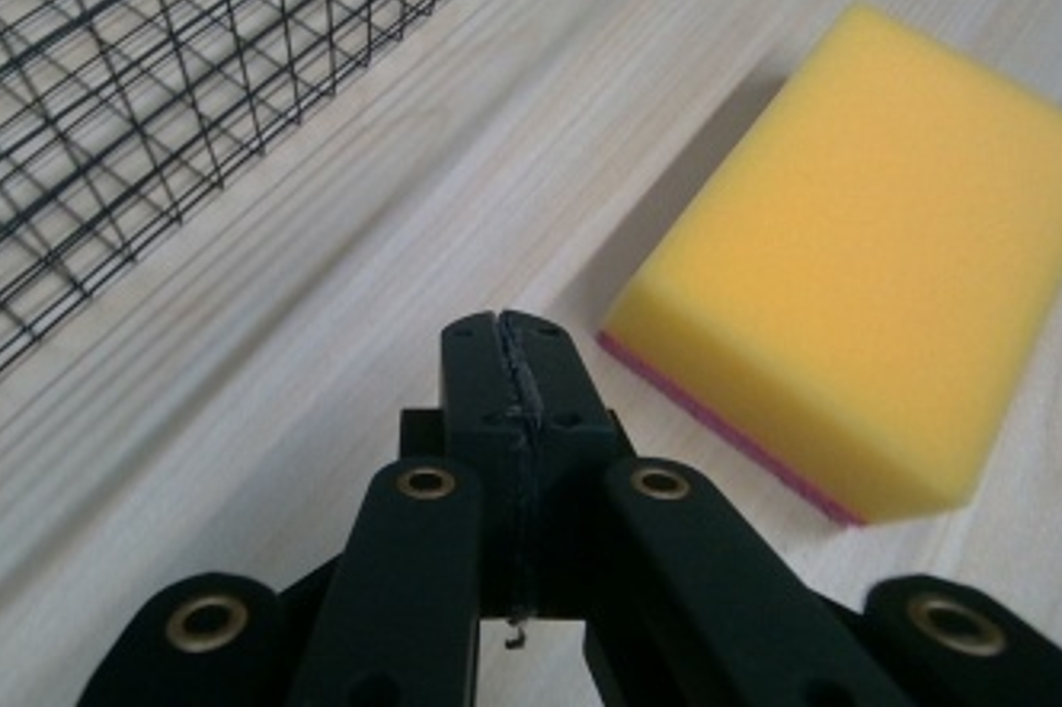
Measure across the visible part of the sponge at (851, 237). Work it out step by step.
True span ≈ 6.8 cm
Opposite edges: (734, 151), (1022, 364)
Span in the image = √((1022 − 734)² + (364 − 151)²) = 358 px
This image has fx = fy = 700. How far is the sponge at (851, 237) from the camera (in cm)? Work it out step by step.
Distance = focal length × true span / span in the image = 700 × 6.8 / 358 = 13.3 cm
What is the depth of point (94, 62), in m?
0.182
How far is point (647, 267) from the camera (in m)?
0.136
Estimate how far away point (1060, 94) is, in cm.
20.5
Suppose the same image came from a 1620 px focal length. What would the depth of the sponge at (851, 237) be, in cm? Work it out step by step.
Distance = focal length × true span / span in the image = 1620 × 6.8 / 358 = 30.8 cm
